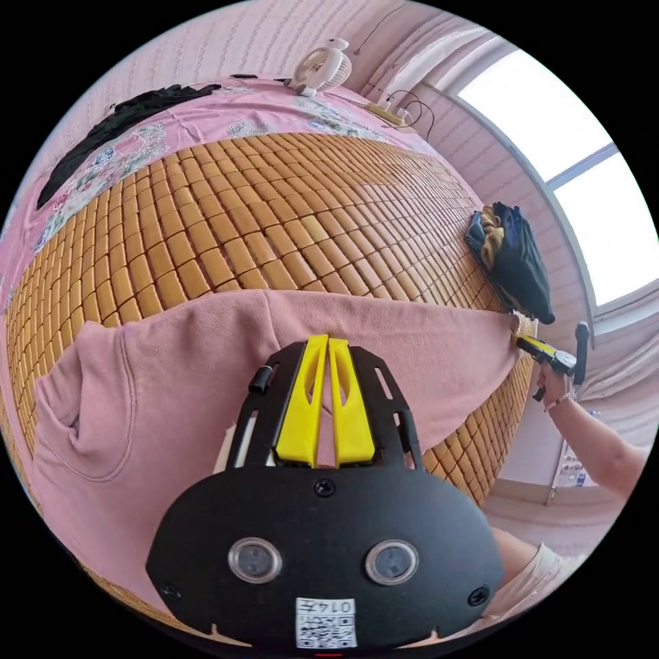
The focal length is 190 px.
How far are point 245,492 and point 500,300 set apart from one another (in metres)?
0.66

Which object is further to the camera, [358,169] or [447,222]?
[447,222]

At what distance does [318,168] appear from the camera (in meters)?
0.28

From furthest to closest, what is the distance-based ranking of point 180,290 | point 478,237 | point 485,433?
point 478,237 → point 485,433 → point 180,290

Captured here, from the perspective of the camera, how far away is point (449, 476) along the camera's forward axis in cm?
22.5

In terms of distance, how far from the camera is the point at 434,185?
0.47 m

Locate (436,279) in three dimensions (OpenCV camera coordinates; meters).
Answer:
(0.192, -0.103, 0.314)

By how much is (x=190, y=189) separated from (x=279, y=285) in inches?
7.74

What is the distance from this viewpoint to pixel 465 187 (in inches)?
25.75

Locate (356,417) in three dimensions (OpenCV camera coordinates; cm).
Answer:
(1.0, 3.3, 7.4)

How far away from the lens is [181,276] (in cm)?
14.5

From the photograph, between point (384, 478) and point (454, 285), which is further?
point (454, 285)

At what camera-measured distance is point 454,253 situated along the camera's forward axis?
0.38 metres

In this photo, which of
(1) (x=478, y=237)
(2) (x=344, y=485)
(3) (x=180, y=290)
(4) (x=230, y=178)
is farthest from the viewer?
(1) (x=478, y=237)

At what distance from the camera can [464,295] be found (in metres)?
0.34

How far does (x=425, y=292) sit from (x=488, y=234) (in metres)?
0.35

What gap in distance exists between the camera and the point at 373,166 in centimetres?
35.5

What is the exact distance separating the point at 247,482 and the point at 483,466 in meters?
0.47

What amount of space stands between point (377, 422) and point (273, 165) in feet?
1.25

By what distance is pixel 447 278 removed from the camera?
1.090 ft

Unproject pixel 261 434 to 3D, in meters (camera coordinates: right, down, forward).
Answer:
(-0.026, 0.037, 0.065)

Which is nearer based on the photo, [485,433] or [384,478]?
[384,478]

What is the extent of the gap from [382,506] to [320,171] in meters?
0.42
